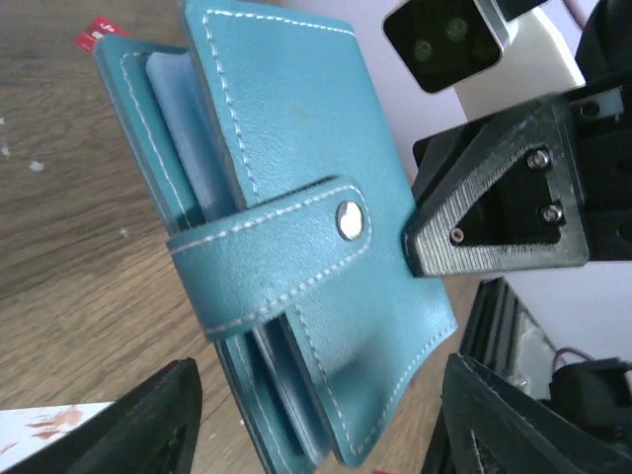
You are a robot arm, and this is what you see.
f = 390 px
Between pixel (x=488, y=270) and pixel (x=71, y=361), the nearer to the camera turns out to be pixel (x=488, y=270).
The distance between the lens and pixel (x=279, y=366) is 0.088 m.
From the lens, pixel (x=570, y=258) is about 0.146 m away.
